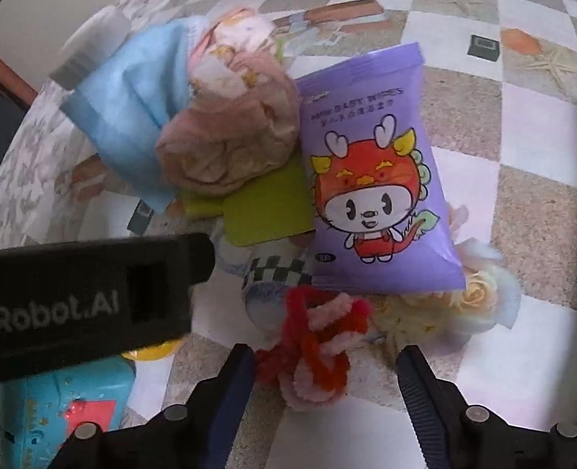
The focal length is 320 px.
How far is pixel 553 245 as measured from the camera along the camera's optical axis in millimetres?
108

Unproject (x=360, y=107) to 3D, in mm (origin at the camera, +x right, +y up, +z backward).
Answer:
(27, 51, -118)

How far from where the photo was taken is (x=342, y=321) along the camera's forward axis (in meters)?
0.108

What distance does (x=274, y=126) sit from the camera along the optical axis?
135 millimetres

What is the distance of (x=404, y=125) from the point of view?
0.358ft

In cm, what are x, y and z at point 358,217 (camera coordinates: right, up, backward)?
(2.5, 0.6, -11.6)

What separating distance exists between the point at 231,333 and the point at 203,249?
50 millimetres

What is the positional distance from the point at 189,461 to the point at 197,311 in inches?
3.99

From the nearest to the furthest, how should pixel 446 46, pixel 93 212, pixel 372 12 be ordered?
pixel 446 46 < pixel 372 12 < pixel 93 212

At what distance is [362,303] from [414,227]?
0.106 feet

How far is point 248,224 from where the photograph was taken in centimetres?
15.9

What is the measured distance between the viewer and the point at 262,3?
242 millimetres

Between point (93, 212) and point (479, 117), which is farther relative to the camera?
point (93, 212)

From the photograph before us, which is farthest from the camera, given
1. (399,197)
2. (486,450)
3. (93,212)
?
(93,212)

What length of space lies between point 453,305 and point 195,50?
6.26 inches

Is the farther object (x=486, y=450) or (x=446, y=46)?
(x=446, y=46)

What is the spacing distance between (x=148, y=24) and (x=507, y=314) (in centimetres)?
45.7

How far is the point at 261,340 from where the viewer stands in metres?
0.141

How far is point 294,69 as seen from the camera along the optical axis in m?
0.192

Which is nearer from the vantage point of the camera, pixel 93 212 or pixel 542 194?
pixel 542 194

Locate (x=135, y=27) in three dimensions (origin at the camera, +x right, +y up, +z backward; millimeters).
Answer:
(-213, 282, -335)

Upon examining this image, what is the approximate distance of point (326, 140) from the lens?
126 millimetres

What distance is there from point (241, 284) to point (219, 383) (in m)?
0.068
